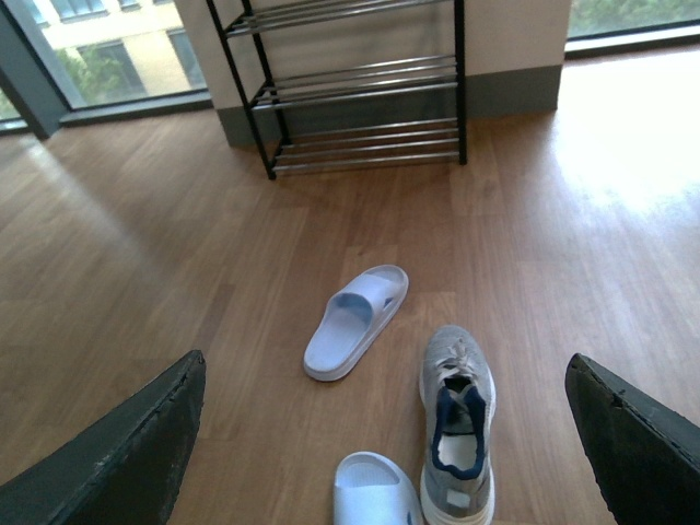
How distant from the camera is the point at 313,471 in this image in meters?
0.574

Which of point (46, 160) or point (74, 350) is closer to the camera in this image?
point (74, 350)

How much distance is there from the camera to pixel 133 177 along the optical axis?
4.240ft

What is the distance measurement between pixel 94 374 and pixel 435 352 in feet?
1.945

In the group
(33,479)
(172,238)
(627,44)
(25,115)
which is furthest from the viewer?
(25,115)

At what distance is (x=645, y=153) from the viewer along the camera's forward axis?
3.107 feet

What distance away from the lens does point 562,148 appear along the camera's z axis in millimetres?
1024

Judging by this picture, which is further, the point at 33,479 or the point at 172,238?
the point at 172,238

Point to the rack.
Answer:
[350,88]

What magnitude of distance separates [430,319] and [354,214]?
0.347m

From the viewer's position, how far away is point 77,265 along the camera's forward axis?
3.292ft

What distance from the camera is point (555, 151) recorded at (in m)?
1.018

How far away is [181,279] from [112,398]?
0.903ft

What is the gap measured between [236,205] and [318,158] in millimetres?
265

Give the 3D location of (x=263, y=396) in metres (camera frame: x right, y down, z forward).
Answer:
(-0.134, 0.199, 0.671)

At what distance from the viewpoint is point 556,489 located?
1.659 feet

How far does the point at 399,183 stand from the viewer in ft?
3.401

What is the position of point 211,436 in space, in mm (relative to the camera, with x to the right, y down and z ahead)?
(-204, 250, 638)
